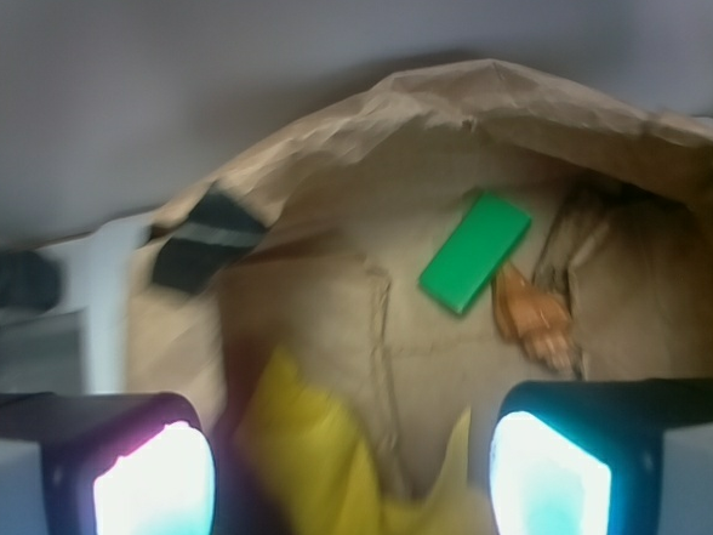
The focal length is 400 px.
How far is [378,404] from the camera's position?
0.207 metres

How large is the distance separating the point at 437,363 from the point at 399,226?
0.253ft

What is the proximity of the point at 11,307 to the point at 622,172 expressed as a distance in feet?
1.083

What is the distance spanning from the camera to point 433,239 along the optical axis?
0.731ft

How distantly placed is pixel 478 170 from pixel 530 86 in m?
0.076

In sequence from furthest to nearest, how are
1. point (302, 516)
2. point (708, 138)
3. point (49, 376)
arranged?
point (49, 376), point (302, 516), point (708, 138)

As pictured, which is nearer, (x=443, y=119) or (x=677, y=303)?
(x=443, y=119)

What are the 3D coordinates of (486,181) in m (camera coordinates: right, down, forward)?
(0.069, -0.046, 0.215)

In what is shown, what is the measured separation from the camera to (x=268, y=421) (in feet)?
0.628

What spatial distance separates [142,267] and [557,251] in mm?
194

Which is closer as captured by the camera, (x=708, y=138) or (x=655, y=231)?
(x=708, y=138)

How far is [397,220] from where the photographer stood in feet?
0.730

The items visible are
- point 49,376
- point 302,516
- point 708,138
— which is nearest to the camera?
point 708,138

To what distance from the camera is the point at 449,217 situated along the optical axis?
0.222 meters

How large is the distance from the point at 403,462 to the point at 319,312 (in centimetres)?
9.0

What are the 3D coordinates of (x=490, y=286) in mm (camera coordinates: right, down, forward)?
(73, 10, 220)

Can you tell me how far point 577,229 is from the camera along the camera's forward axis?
0.209 meters

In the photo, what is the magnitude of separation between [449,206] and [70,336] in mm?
246

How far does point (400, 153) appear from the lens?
0.192 meters

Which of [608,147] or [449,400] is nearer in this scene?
[608,147]

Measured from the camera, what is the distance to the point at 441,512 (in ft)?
0.598

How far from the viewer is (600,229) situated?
0.664 feet

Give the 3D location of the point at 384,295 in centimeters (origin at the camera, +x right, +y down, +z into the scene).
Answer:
(1.5, 1.5, 21.7)
